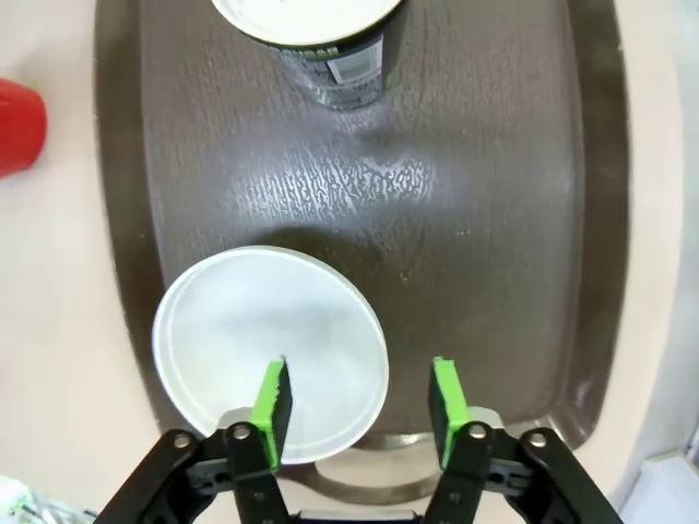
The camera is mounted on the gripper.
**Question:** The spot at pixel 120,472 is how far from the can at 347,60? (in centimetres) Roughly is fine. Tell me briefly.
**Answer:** Best guess: 36 centimeters.

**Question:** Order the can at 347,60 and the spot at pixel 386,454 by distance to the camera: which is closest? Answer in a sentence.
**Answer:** The nearer one is the can at 347,60.

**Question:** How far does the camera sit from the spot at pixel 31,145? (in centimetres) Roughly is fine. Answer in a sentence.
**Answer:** I'd say 19 centimeters.

